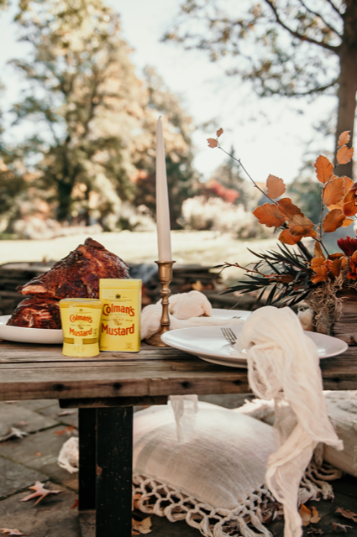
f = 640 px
1. Give me the range from the camera to the glazed ham at 66,284. Answer in m.
It's roughly 1.057 m from the lens.
2. I'd like to know the distance between the white plate at 225,353 and the linen pillow at 205,469. Answer in m.
About 0.506 m apart.
3. Depth comparison between the spot at pixel 279,210 and the linen pillow at 205,469: which is farther?
The linen pillow at 205,469 is the more distant one.
4. Can you measure the white taper candle at 161,198 to the glazed ham at 66,284 in m?
Roughly 0.216 m.
5. From where this photo was taken, how far away is the white taper candle in m?
It's roughly 1.003 m from the lens.
6. For the spot at pixel 28,326 and the white plate at 225,353, which is farther from the camera?
That would be the spot at pixel 28,326.
7. distance from the spot at pixel 147,318 to the spot at pixel 244,455 in m?
It comes to 0.440 m.
